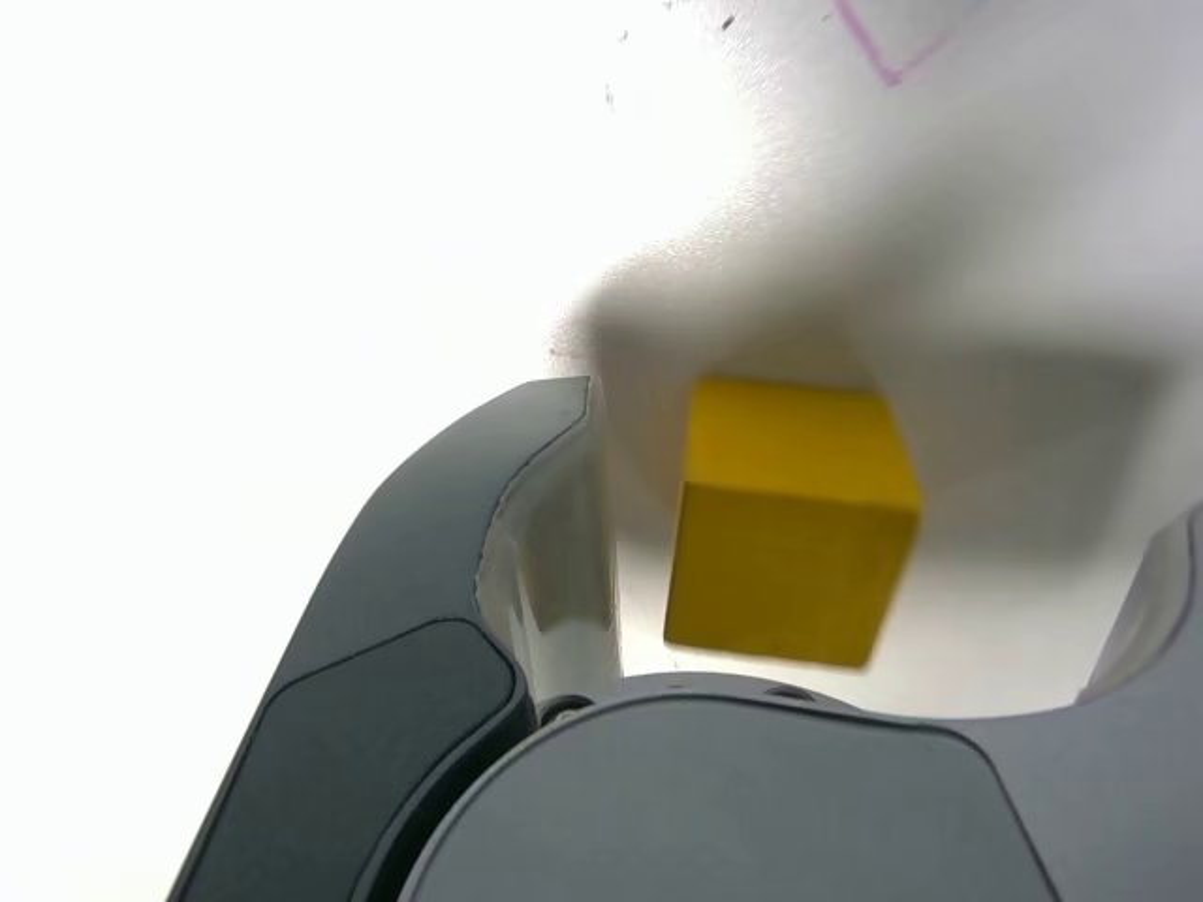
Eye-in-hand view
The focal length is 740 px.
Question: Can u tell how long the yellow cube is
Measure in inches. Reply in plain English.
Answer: The longest visible dimension of the yellow cube is 2.2 inches.

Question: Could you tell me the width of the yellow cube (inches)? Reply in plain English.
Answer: The yellow cube has a width of 1.5 inches.

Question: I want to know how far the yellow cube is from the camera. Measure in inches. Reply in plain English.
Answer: In camera coordinates, the yellow cube has a depth of 4.9 inches.

